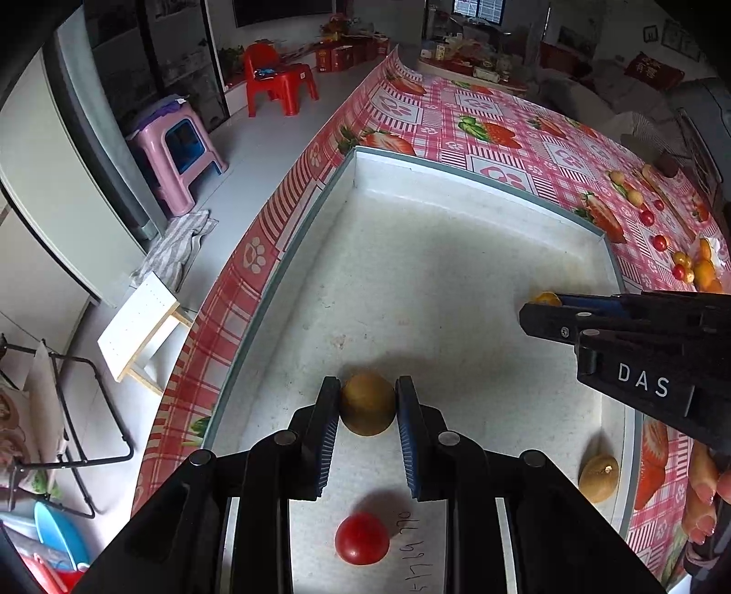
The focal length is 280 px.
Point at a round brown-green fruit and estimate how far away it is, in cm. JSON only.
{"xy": [368, 403], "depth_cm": 10.4}
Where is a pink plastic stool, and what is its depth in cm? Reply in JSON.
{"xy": [181, 151], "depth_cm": 88.7}
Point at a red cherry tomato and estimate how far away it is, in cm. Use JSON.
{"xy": [362, 538], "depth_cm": 8.2}
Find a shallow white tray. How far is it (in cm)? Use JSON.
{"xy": [457, 256], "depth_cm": 17.3}
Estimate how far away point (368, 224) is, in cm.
18.3
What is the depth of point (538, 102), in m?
1.918
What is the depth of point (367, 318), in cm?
14.9
